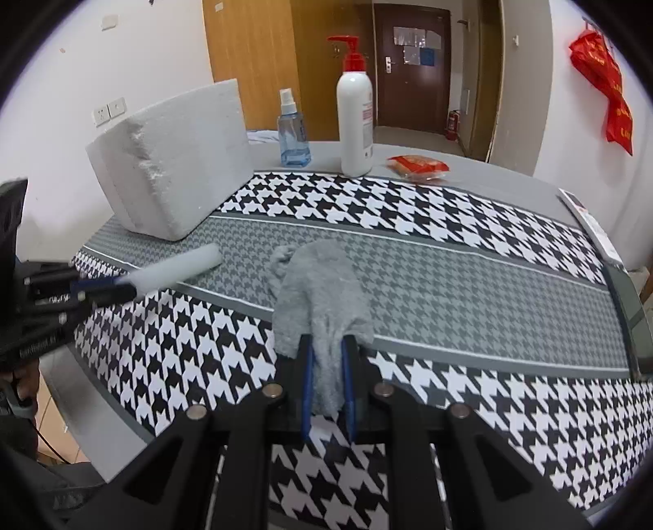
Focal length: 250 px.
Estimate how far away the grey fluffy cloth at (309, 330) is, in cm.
14.0
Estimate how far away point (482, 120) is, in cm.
179.4
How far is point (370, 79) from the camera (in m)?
2.504
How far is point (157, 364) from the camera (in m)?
0.152
